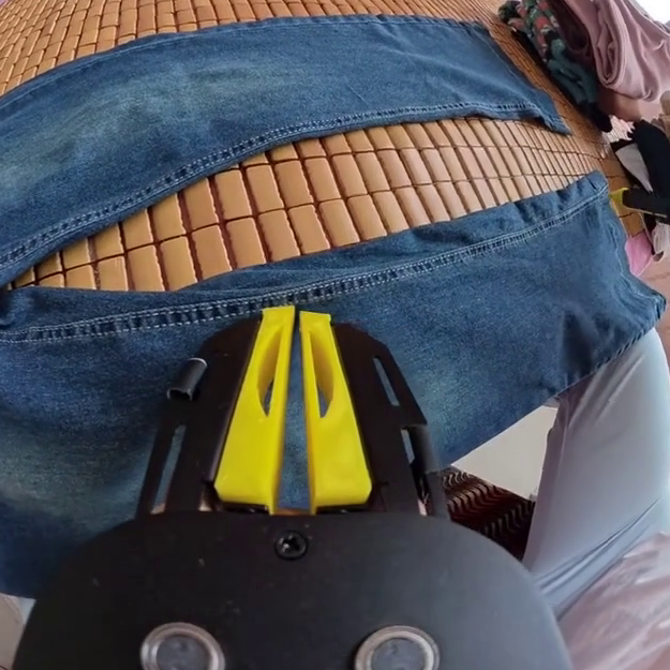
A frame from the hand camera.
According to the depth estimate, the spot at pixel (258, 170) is 23.1 cm from the camera.
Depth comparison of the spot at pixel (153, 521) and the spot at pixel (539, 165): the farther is the spot at pixel (539, 165).
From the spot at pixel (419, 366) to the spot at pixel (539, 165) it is 38.3 cm.
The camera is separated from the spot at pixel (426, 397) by 23.9 cm.
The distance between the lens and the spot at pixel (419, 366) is 24.4 cm.
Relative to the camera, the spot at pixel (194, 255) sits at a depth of 21.2 cm.
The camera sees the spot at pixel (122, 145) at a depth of 18.4 cm.
